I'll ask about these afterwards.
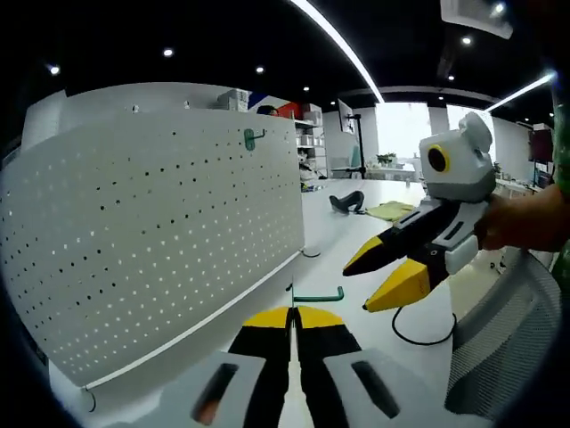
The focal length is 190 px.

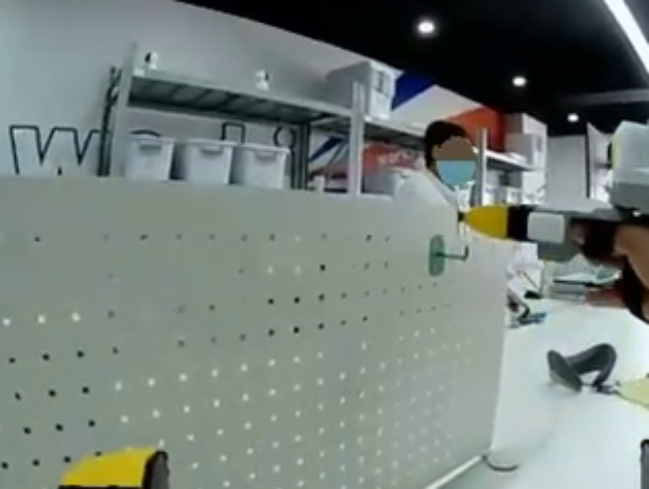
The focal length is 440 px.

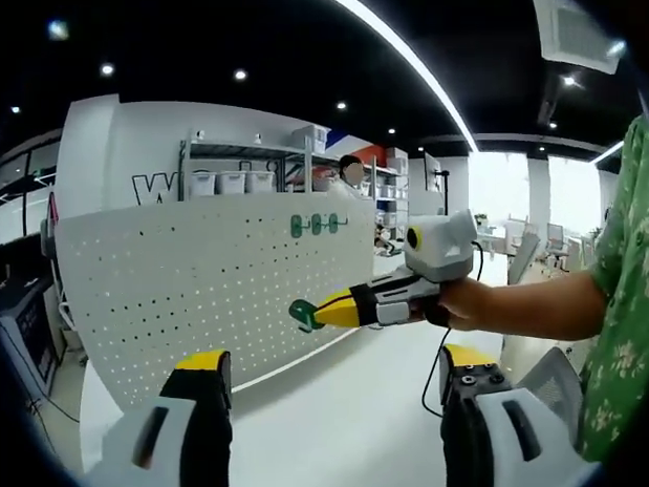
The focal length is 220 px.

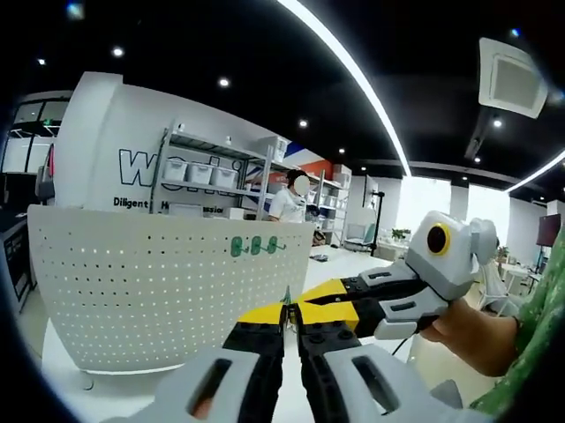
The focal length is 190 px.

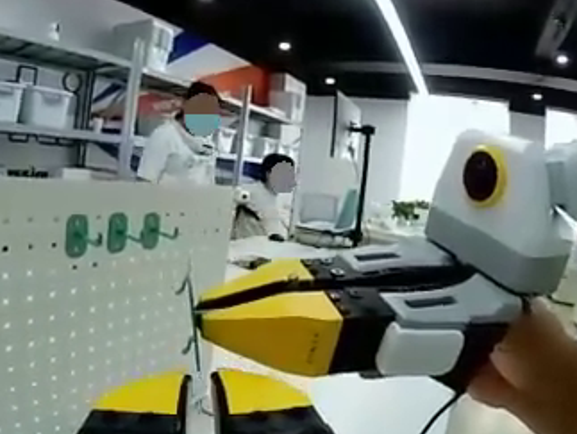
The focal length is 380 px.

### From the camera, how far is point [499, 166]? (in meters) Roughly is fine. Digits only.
0.15

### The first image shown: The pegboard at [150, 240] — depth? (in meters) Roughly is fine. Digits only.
0.21

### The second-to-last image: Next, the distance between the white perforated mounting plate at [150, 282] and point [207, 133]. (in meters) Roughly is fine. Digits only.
2.87

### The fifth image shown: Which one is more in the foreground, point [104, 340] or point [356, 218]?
point [104, 340]

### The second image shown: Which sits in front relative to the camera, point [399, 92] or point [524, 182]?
point [399, 92]

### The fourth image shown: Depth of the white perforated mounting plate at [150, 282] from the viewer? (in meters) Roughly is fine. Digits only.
0.25

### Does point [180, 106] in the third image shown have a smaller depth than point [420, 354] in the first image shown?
no

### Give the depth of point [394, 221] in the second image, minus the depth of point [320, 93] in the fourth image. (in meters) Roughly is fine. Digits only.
-2.00

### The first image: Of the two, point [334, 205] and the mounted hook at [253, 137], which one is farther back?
point [334, 205]

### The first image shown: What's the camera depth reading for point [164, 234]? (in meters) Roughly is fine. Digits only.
0.23

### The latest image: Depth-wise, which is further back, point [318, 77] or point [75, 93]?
point [318, 77]

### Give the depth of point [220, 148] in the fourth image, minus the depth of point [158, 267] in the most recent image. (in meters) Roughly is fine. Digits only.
1.88

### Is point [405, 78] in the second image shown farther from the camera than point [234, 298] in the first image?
yes

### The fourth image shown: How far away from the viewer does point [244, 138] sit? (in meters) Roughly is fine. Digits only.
3.06

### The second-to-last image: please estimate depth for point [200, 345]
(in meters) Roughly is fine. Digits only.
0.33

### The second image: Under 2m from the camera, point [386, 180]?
no

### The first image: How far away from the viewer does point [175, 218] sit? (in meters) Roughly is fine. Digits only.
0.24

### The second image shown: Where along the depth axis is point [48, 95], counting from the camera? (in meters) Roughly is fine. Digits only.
2.11

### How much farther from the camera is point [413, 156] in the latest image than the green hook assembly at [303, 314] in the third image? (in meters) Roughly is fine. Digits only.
5.61

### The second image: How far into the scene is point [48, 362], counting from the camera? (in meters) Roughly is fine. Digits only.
0.24

